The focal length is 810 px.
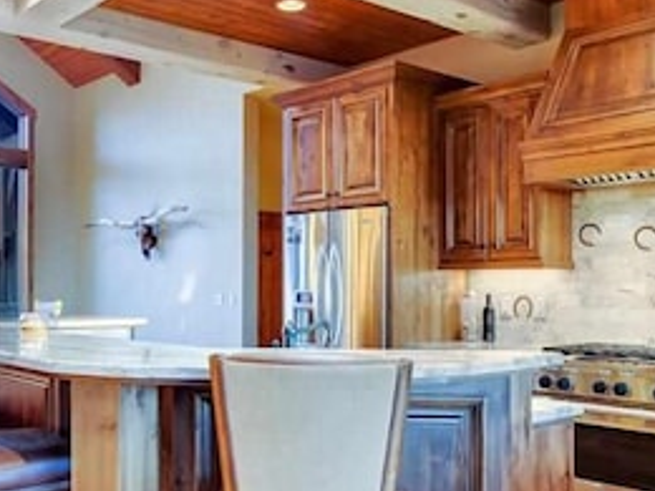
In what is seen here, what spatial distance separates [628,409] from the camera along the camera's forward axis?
374cm

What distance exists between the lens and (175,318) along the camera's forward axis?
752 centimetres

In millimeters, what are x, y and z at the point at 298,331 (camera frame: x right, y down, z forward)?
(-190, 520, 4856)

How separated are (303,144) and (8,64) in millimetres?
5113

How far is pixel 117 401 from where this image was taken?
1843mm

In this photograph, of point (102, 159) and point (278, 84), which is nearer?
point (278, 84)

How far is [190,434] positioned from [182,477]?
0.12 meters

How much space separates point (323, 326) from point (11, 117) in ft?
18.8

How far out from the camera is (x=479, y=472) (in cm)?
209

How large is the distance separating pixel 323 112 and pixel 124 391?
3.42 metres

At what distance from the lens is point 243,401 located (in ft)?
5.25

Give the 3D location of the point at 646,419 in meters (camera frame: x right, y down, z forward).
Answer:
(1.37, 0.77, 3.68)

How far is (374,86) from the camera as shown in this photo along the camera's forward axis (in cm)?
476

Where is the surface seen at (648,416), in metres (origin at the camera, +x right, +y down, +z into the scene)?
(1.38, 0.75, 3.67)

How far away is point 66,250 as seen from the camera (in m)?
9.02

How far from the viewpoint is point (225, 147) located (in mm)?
7093

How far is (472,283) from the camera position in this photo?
16.5 feet

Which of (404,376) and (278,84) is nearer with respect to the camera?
(404,376)

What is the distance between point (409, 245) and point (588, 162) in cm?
110

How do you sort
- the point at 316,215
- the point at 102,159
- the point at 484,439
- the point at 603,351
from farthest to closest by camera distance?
the point at 102,159
the point at 316,215
the point at 603,351
the point at 484,439

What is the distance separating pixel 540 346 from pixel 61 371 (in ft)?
11.0

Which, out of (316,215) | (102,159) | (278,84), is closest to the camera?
(316,215)

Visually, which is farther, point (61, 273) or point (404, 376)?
point (61, 273)
